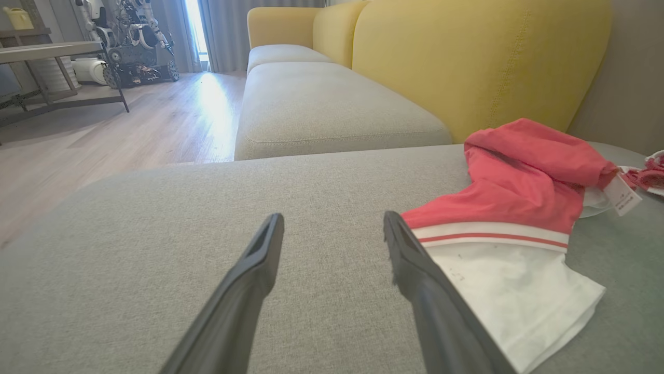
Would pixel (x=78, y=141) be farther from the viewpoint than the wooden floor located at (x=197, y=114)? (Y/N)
N
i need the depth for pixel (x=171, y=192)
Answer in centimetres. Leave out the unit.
32.2
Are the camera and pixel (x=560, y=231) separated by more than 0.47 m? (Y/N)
N
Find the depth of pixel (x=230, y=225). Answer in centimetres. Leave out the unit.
26.4
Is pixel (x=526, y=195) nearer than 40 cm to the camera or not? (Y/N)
Y
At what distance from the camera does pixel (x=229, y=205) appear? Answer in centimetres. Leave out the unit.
29.3
